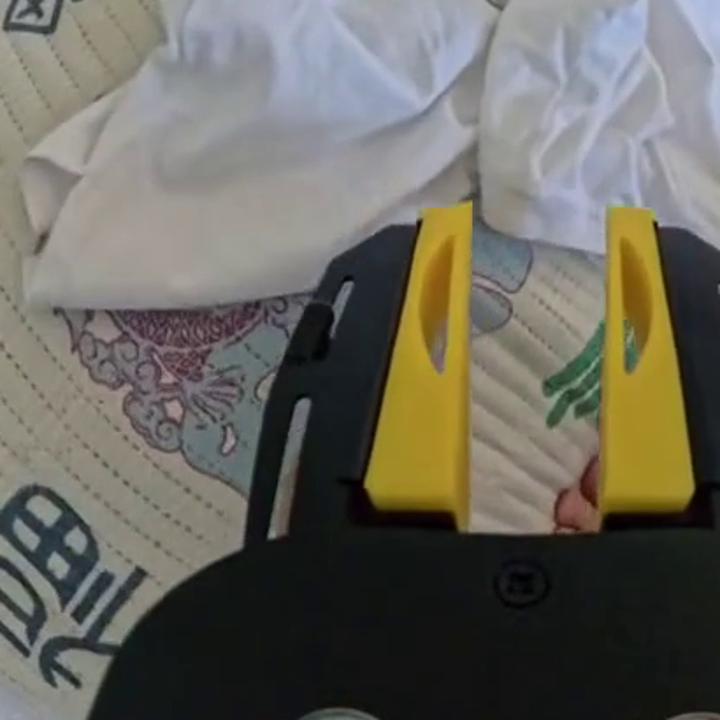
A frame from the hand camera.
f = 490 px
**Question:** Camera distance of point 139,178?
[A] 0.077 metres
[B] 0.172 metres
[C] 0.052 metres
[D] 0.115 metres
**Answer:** B

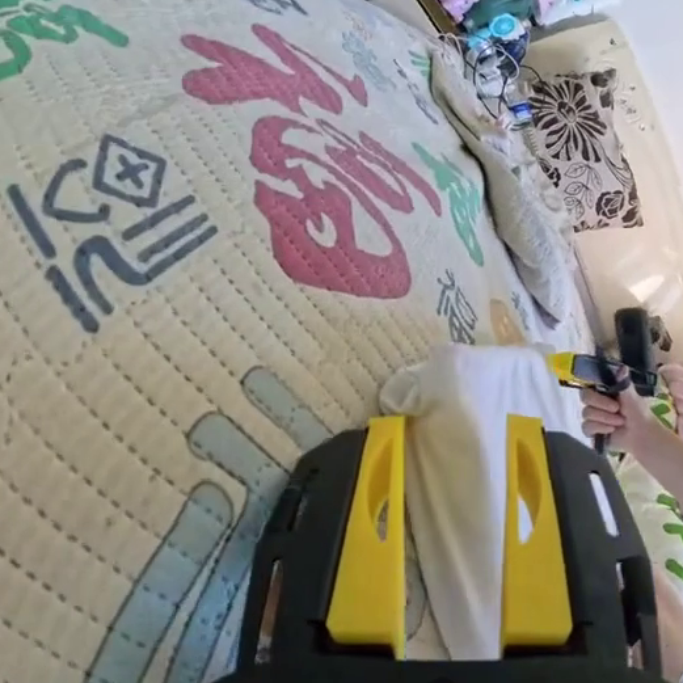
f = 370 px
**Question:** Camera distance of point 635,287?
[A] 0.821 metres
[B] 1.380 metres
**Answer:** B

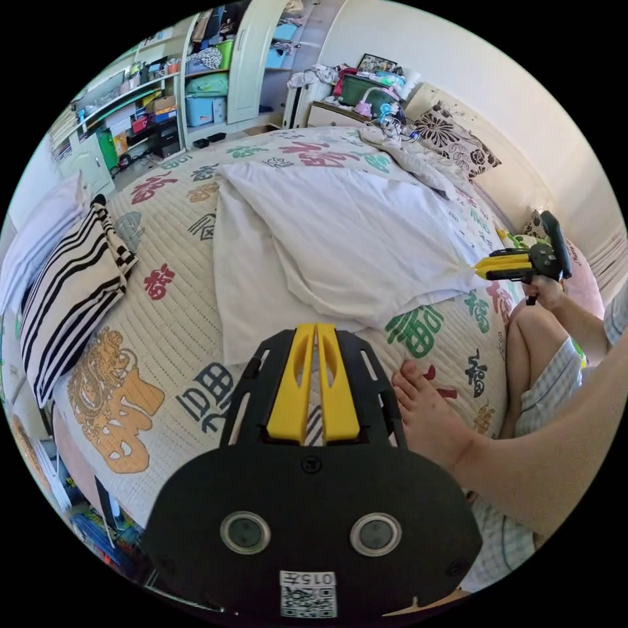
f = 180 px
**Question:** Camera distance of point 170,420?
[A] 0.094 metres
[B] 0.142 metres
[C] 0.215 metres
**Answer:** B

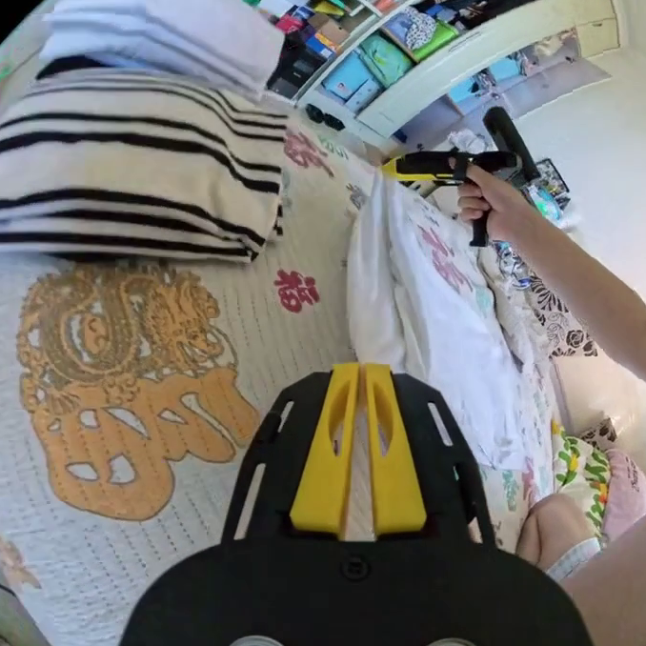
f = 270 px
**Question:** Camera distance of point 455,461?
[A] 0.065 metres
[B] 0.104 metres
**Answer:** A

